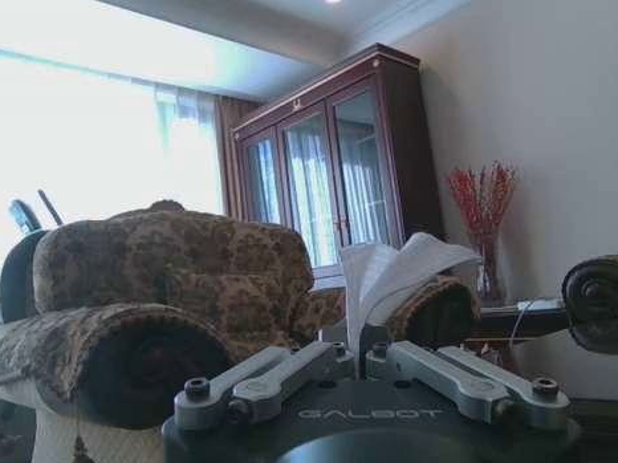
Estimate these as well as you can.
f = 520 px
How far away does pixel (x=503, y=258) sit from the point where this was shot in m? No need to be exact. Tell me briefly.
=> Seen from the camera, pixel (x=503, y=258) lies at a depth of 2.9 metres.
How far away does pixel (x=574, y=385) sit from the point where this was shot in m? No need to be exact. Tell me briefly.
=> Seen from the camera, pixel (x=574, y=385) lies at a depth of 0.6 metres.
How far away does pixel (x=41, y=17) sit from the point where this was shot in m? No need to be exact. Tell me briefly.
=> Seen from the camera, pixel (x=41, y=17) lies at a depth of 2.9 metres.
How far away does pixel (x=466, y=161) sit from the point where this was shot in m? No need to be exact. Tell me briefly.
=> Seen from the camera, pixel (x=466, y=161) lies at a depth of 3.0 metres.
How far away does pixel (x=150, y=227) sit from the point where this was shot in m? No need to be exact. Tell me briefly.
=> Seen from the camera, pixel (x=150, y=227) lies at a depth of 1.7 metres.
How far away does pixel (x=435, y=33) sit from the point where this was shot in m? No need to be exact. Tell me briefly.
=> Seen from the camera, pixel (x=435, y=33) lies at a depth of 3.2 metres.
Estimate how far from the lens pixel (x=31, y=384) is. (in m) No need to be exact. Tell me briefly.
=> The range from the camera to pixel (x=31, y=384) is 1.1 metres.
